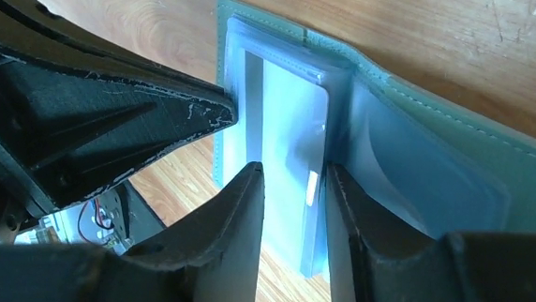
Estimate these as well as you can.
> Looking at the image, how far left or right of the fingertips is the holder seen at x=499, y=154, in m? Leave out the unit. Count right as positive.
0.06
> Fingertips: closer than 0.03 meters to the striped card seen at x=289, y=121?
yes
